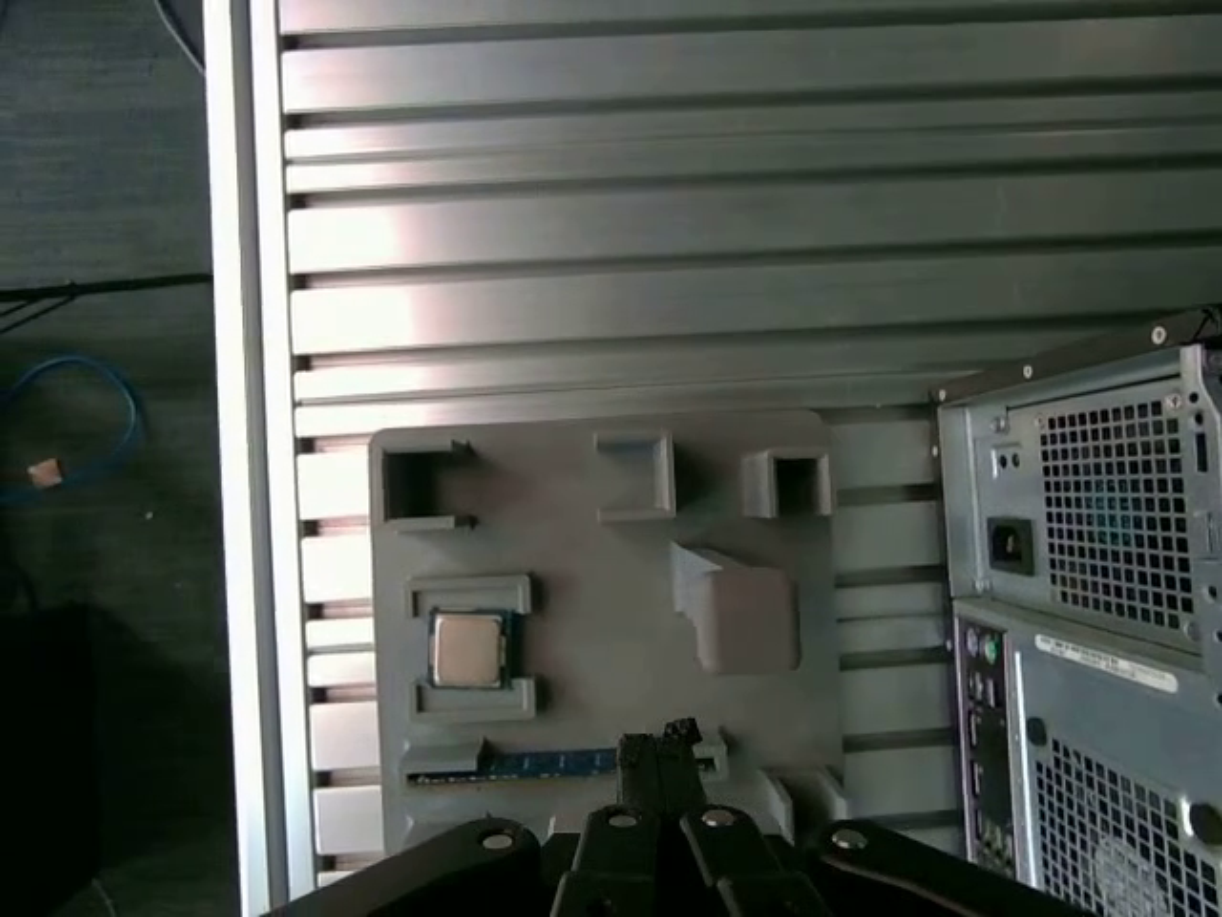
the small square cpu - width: 3.5 centimetres
